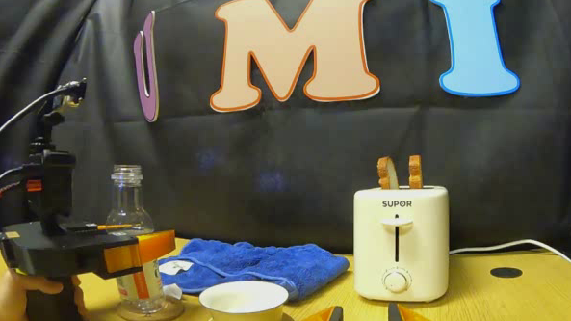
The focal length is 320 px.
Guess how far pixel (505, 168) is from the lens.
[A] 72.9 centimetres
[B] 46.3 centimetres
B
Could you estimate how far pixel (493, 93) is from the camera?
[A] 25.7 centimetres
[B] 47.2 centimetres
B
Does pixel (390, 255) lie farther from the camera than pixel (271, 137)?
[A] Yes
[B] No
B
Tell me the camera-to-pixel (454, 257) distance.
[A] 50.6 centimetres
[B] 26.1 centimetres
A
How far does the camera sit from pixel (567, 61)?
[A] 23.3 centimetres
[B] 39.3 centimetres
B
